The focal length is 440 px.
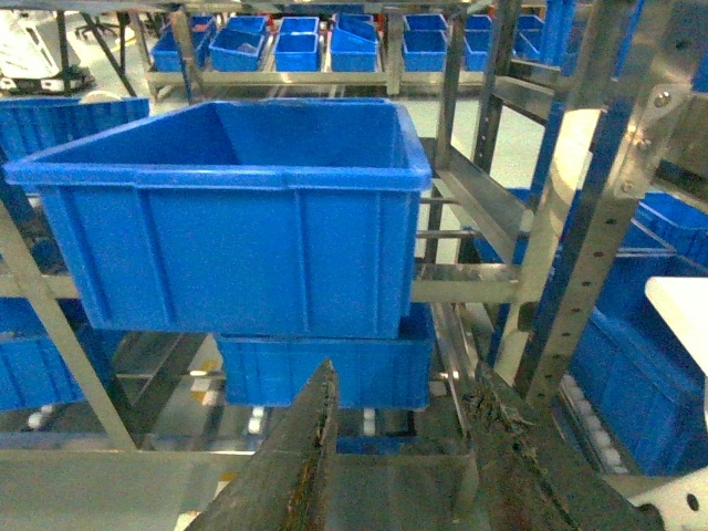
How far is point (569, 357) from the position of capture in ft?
2.364

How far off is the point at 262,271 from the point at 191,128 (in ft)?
1.436

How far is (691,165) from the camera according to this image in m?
0.464

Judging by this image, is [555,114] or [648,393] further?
[648,393]

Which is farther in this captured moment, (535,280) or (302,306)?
(535,280)

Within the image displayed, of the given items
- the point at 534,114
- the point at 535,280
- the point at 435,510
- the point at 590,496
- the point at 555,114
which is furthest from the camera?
the point at 435,510

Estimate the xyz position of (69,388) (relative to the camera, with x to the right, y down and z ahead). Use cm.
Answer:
(-59.2, 22.8, 89.0)

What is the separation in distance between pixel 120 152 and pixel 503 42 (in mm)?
843

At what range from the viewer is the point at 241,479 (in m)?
0.066

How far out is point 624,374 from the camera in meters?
0.726

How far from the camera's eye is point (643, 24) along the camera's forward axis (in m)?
0.451

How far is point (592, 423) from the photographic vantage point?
0.804 meters

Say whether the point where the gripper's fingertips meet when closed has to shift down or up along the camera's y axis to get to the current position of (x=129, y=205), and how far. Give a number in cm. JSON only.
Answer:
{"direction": "up", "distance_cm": 8.2}

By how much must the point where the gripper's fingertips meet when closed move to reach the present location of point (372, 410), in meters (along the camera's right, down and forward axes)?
(0.009, 0.254, 0.807)

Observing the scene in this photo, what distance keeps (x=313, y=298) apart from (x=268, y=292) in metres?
0.042

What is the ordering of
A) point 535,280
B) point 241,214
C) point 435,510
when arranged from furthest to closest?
point 435,510, point 535,280, point 241,214

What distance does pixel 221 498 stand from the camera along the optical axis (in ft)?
0.207

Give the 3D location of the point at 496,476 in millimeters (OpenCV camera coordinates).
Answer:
(25, 38, 83)

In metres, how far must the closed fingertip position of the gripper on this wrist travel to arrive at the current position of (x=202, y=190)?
0.306

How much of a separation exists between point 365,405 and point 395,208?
24.52 inches

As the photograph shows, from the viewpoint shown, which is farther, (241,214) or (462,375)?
(462,375)

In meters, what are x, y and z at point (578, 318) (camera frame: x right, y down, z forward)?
(0.319, 0.063, 0.662)

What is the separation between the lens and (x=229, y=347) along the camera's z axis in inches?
33.38

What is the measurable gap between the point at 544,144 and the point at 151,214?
0.413 meters

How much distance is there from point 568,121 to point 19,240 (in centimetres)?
64.7

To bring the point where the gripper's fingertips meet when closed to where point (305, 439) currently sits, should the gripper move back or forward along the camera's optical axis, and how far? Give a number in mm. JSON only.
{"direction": "back", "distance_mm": 27}

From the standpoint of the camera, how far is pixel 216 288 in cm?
41.0
